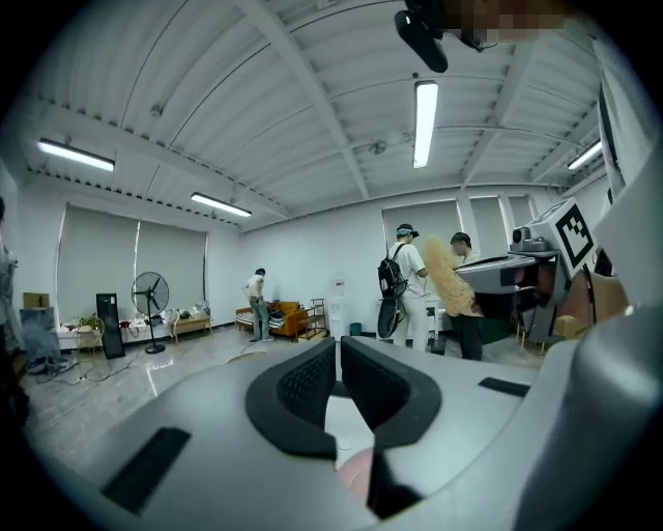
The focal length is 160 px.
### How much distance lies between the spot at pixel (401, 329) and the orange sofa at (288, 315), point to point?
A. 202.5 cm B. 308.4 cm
A

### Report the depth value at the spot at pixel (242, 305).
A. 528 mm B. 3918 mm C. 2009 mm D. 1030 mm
B

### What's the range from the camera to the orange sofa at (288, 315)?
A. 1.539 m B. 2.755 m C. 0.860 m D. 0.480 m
B

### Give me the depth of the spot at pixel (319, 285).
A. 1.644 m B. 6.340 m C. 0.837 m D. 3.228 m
D

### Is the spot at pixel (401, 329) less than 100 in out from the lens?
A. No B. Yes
B

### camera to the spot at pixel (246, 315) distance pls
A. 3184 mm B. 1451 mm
A

